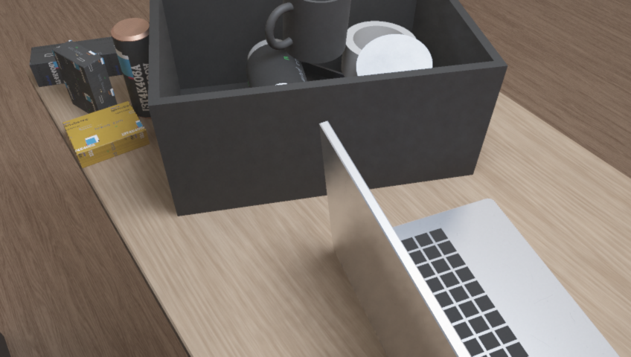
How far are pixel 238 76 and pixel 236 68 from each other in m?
0.016

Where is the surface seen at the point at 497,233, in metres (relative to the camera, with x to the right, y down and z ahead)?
(0.210, 0.064, 0.632)

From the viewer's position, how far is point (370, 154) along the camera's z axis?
648 mm

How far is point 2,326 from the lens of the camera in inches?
47.80

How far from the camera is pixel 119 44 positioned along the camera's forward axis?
694 mm

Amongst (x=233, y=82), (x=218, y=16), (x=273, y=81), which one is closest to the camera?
(x=273, y=81)

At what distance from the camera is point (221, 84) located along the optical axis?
83.5 centimetres

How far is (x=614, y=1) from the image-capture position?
2.261m

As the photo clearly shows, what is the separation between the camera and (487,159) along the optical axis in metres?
0.735

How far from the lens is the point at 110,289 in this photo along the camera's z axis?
4.210 ft

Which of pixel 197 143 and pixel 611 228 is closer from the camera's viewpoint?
pixel 197 143

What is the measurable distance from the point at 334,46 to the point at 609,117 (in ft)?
4.625

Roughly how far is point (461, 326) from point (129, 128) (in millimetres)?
485

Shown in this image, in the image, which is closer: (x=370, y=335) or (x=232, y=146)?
(x=370, y=335)

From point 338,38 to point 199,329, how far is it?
14.70 inches

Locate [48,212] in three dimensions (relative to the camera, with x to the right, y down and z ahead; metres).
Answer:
(-0.704, 0.089, 1.443)

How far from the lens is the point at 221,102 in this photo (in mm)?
551
